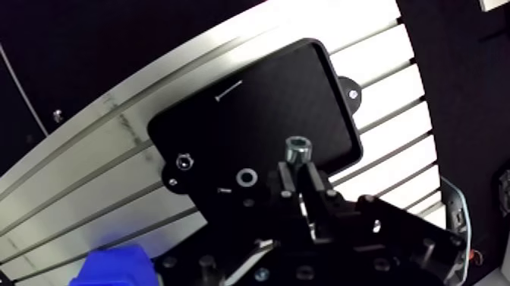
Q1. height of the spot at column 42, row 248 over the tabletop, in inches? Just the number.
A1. 0.0

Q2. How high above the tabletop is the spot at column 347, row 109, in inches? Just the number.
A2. 0.8

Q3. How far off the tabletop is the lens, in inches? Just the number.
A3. 11.6

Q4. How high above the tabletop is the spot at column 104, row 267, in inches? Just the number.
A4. 1.7

